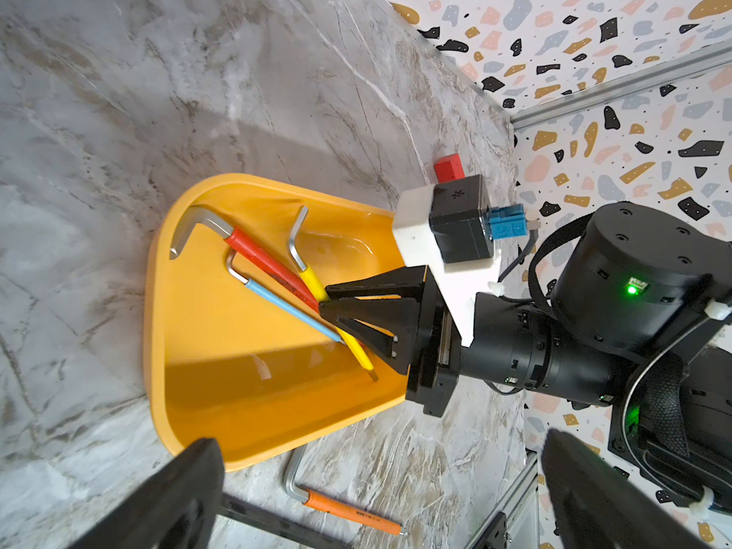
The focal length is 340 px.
* **TCP to the red block along tool axis (centimeters):** 41.5
* **the red block sideways correction (centimeters; count right as positive):** 9.0
